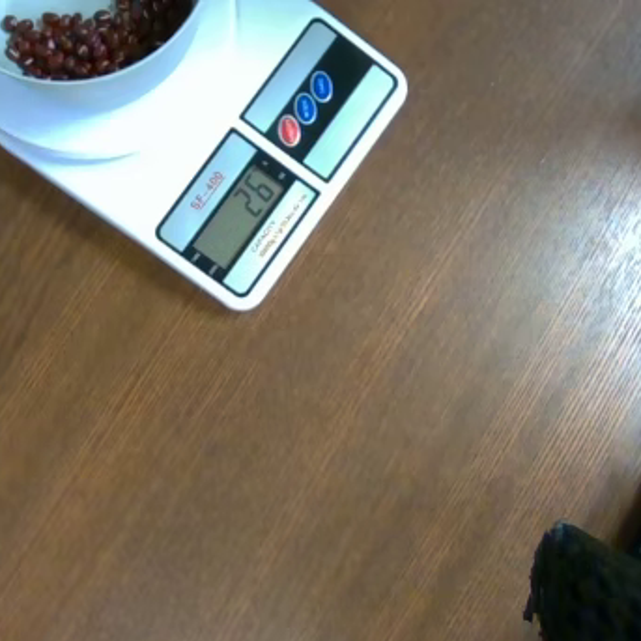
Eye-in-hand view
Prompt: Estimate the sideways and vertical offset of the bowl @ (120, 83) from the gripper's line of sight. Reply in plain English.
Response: 2.3 in left and 2.2 in up to line up with the bowl.

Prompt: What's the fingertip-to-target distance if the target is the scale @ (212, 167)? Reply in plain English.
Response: 9.5 in away.

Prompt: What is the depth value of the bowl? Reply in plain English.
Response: 9.9 in.

